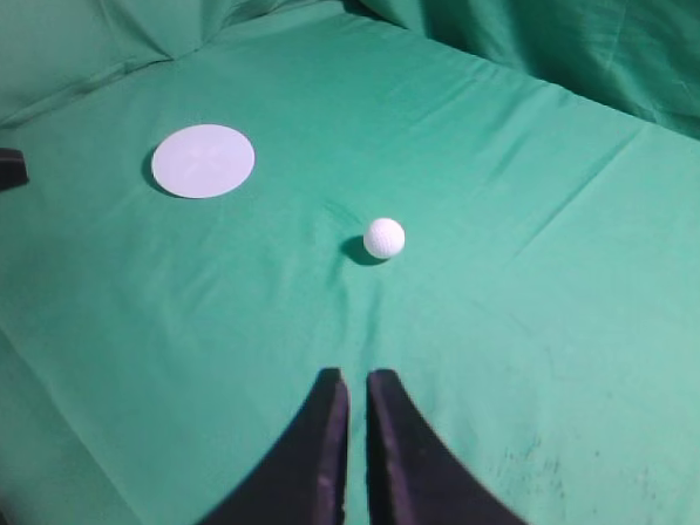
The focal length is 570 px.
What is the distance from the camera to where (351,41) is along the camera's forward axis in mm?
867

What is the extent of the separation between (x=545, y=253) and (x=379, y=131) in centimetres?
26.5

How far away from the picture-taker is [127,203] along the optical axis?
2.128 feet

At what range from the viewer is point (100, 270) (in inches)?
22.94

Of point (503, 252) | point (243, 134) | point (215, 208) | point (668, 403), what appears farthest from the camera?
point (243, 134)

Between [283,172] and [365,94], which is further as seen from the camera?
[365,94]

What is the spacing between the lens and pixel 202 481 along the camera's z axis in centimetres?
43.4

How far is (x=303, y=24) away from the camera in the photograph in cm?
91.5

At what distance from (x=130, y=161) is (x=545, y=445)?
21.85 inches

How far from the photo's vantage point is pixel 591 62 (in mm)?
728

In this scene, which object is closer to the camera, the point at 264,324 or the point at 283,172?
the point at 264,324

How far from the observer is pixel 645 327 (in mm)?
497

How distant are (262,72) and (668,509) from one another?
0.71 metres

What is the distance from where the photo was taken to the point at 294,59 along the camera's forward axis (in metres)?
0.84

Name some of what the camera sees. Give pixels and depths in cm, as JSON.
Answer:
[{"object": "plate", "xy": [203, 159], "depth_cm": 68.6}, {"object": "ball", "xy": [386, 238], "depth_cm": 54.3}]

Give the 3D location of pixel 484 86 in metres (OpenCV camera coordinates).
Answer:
(0.180, -0.236, 0.760)

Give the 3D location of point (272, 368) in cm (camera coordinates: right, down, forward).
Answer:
(-6.6, 9.0, 49.5)

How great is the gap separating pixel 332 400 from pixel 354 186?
55.7cm
